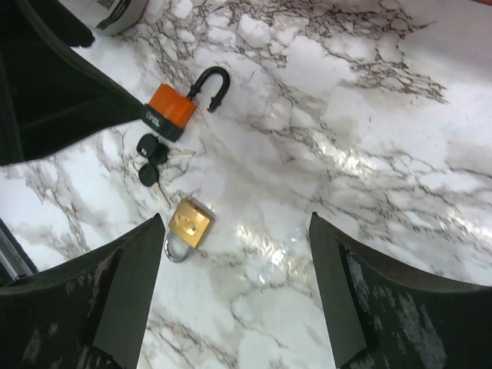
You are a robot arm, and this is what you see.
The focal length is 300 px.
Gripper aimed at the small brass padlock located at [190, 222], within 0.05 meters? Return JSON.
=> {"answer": false}
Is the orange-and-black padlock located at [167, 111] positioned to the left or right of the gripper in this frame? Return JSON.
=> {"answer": "left"}
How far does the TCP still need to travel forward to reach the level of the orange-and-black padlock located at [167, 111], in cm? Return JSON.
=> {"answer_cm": 15.1}
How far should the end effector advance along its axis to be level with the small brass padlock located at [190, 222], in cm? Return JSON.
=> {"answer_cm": 6.9}
